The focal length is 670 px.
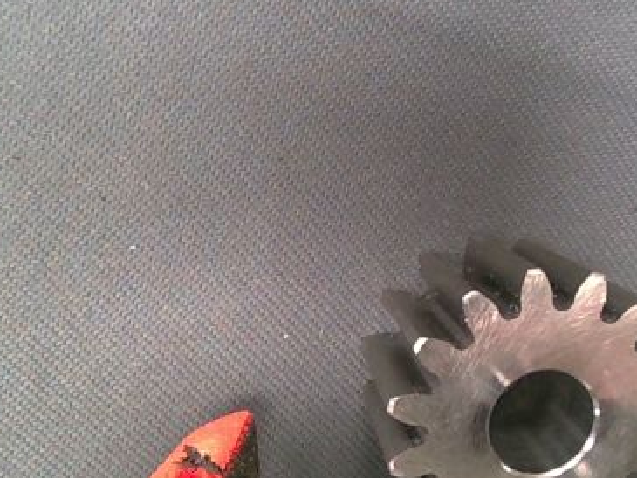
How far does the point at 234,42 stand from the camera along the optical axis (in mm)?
100

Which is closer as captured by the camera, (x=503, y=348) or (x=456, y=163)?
(x=503, y=348)

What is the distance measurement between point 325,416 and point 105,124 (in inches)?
2.25

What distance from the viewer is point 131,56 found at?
0.099 m

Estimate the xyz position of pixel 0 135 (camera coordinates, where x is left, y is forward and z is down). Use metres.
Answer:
(0.044, 0.101, -0.015)

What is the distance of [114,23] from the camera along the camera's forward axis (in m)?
0.098

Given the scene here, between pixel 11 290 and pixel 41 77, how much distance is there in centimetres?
3.2

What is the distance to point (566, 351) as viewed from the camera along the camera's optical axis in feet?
0.257

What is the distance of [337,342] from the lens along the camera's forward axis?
0.110 meters

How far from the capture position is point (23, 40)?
98 mm

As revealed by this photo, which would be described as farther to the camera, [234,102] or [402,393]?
[234,102]

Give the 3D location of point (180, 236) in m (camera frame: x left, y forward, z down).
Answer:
(0.021, 0.106, 0.000)

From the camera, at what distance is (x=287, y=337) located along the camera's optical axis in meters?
0.110

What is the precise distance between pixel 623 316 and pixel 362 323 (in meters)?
0.044

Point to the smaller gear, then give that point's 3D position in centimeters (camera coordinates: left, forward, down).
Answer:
(531,410), at (-2.9, 8.9, 2.4)

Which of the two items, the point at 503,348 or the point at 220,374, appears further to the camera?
the point at 220,374

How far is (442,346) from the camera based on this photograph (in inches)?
3.06
